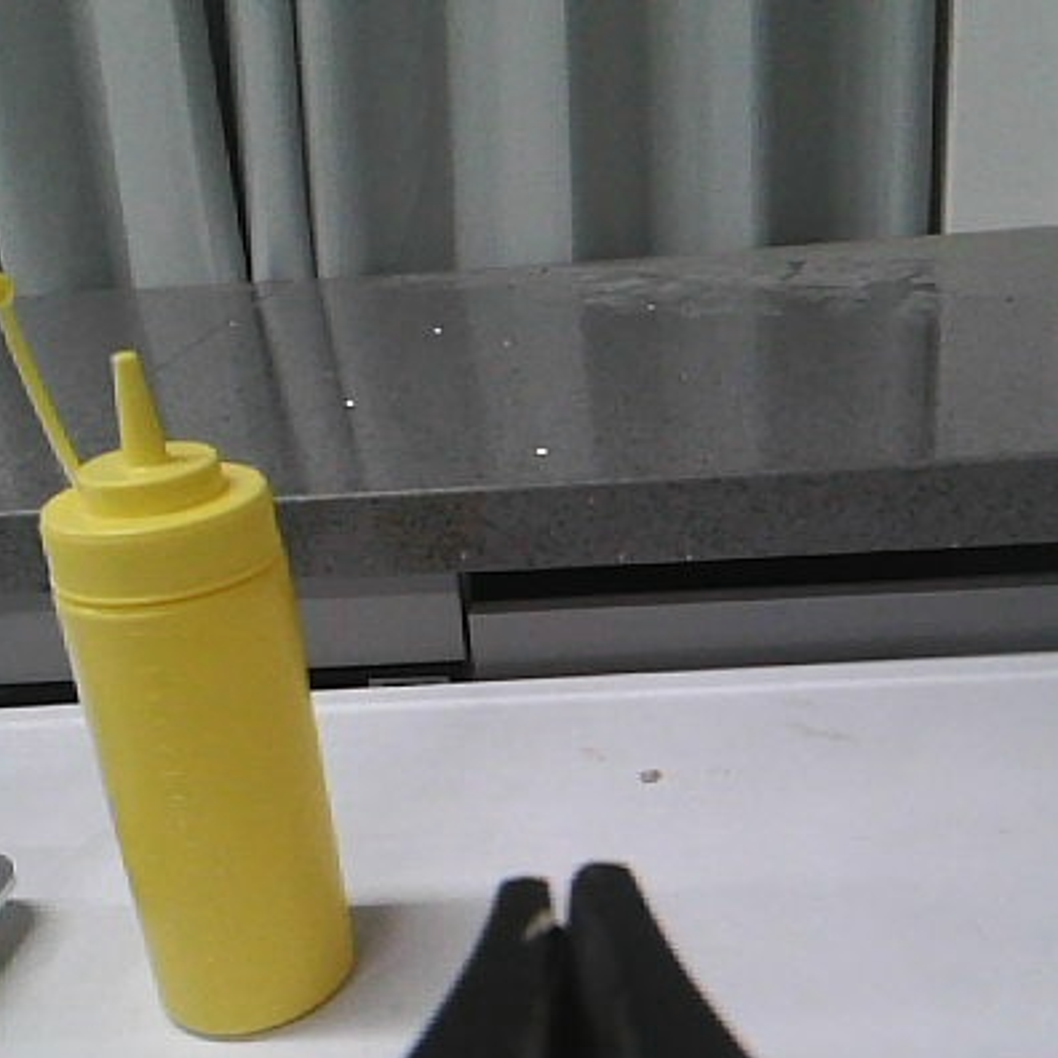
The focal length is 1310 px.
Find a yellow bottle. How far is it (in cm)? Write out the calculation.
Position in the image: (177, 607)
Opposite edges: (73, 665), (296, 607)
Size in the image = sqrt((296 - 73)^2 + (665 - 607)^2) = 230 px
True size ≈ 6.0 cm
Distance = focal length * true size / size in the image = 1310 * 6.0 / 230 = 34.2 cm
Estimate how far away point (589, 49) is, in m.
1.098
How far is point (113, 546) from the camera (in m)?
0.334
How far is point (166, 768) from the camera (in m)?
0.358
